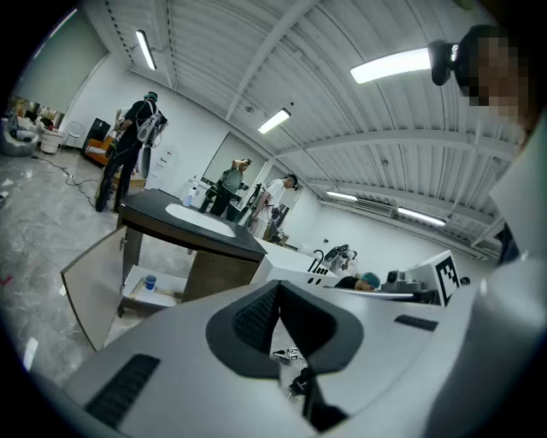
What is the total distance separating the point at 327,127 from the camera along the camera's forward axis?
200.3cm

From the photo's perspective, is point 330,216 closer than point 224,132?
No

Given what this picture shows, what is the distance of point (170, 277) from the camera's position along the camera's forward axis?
2.392 feet

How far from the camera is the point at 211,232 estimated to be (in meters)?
0.63

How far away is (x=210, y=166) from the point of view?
11.338ft

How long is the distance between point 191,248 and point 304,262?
1.57 m

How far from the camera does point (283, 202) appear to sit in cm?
498.4

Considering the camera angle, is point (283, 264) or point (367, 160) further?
point (367, 160)

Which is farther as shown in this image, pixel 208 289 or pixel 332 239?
pixel 332 239

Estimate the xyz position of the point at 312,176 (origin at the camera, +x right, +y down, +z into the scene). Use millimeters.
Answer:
(1389, -1533, 4564)

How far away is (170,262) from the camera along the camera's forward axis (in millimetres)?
1126

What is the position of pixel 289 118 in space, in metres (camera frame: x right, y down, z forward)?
(0.296, -2.059, 2.272)

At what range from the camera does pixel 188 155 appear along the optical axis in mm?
2971

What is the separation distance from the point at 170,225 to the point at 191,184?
9.835ft

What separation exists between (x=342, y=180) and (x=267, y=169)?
244.1 centimetres

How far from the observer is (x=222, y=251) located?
0.62 m

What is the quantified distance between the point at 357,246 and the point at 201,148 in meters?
5.79

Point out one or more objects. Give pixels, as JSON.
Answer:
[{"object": "cup", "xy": [151, 281]}]
